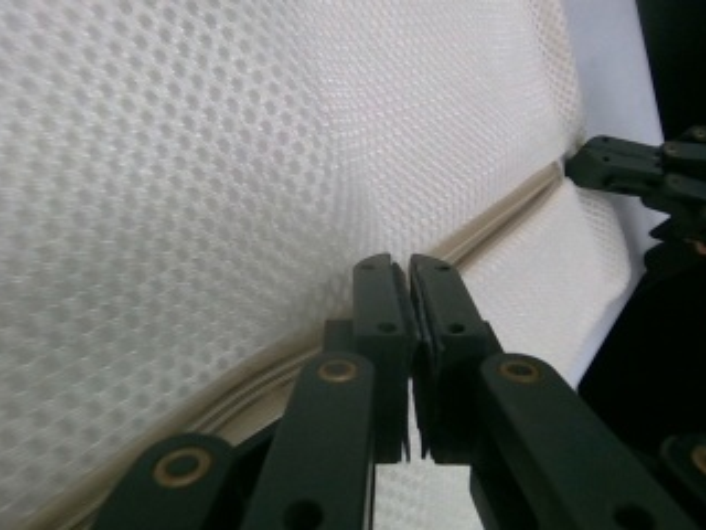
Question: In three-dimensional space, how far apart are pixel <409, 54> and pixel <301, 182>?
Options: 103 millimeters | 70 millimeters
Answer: 70 millimeters

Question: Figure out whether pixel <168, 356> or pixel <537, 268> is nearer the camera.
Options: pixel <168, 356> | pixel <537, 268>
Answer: pixel <168, 356>

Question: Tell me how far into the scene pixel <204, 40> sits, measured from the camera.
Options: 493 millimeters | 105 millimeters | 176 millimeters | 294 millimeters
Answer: 105 millimeters

